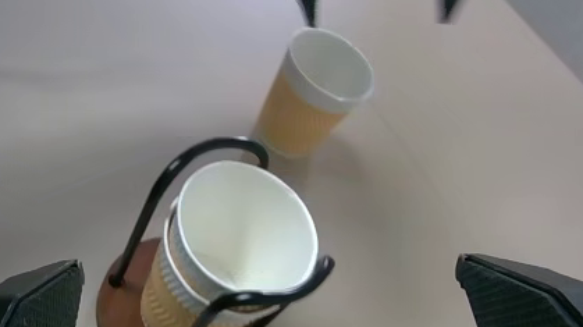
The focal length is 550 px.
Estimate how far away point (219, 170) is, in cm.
27.2
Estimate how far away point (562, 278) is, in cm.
8.2
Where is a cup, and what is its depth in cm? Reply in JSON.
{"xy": [319, 60], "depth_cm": 43.3}
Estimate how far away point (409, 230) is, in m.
0.457
